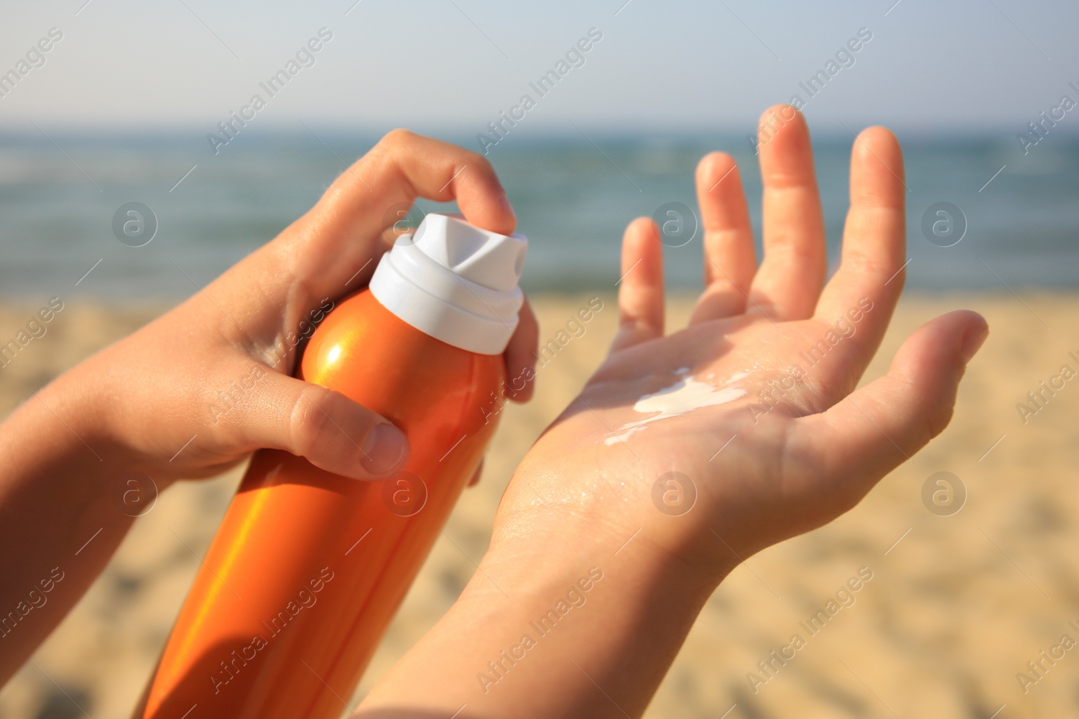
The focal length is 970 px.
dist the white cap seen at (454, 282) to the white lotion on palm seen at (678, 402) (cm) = 8.0
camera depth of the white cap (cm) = 24.5
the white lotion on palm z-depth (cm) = 28.5
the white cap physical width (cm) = 3.7
